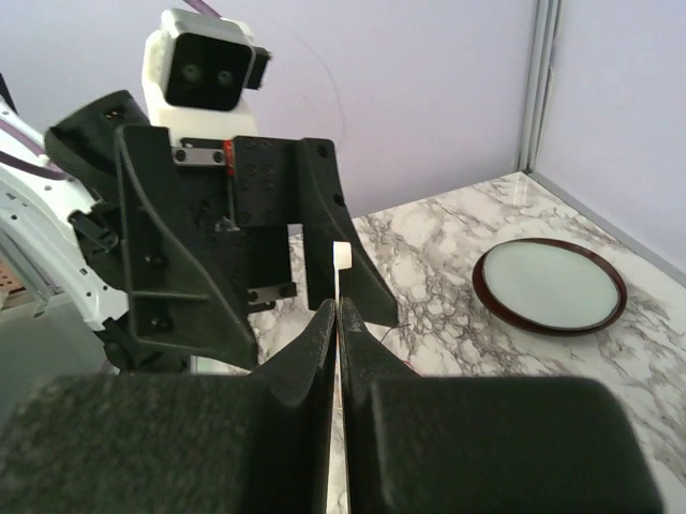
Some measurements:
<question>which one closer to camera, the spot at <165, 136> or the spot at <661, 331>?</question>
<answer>The spot at <165, 136>.</answer>
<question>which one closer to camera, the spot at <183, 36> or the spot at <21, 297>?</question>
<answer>The spot at <183, 36>.</answer>
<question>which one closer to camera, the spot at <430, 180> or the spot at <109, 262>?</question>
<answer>The spot at <109, 262>.</answer>
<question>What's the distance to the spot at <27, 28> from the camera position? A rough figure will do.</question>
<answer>Approximately 56 cm.</answer>
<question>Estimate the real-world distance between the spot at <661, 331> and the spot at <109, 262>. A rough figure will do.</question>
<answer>Approximately 64 cm.</answer>
